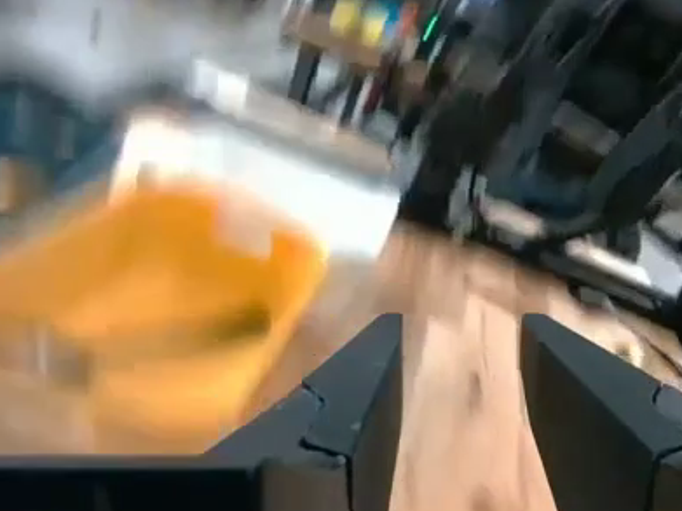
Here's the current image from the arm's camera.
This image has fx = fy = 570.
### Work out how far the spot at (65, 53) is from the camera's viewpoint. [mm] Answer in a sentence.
The spot at (65, 53) appears at a camera distance of 3116 millimetres.

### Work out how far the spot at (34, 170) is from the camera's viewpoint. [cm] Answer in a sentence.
Relative to the camera, the spot at (34, 170) sits at a depth of 47.9 centimetres.

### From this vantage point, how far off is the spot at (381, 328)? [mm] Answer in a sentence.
The spot at (381, 328) is at a depth of 97 millimetres.

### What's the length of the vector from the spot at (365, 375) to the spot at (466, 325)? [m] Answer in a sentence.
The spot at (365, 375) and the spot at (466, 325) are 0.473 metres apart.

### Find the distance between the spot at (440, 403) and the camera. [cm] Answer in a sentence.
The distance from the camera to the spot at (440, 403) is 42.8 centimetres.

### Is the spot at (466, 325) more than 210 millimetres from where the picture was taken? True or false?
True

